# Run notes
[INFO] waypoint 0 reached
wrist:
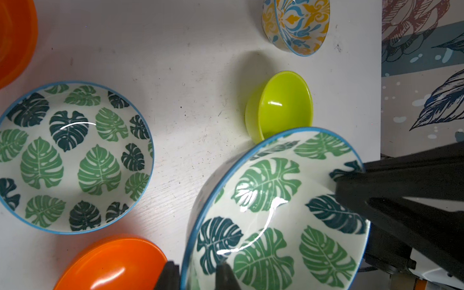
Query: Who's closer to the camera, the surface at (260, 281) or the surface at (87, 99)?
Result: the surface at (260, 281)
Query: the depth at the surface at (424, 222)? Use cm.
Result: 12.0 cm
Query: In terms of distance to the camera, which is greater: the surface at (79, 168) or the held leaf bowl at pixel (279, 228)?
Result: the surface at (79, 168)
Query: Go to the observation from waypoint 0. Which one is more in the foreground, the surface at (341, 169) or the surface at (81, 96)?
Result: the surface at (341, 169)
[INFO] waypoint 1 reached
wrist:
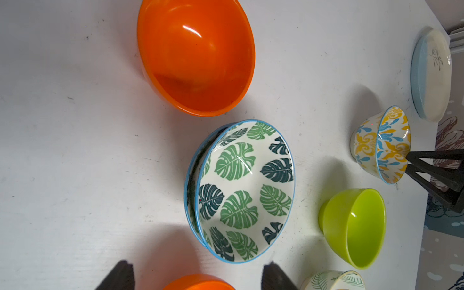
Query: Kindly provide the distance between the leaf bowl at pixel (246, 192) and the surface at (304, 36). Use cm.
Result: 24.1 cm
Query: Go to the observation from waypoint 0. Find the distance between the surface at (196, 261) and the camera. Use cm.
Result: 11.7 cm
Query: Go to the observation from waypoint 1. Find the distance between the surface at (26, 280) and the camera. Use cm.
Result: 15.0 cm
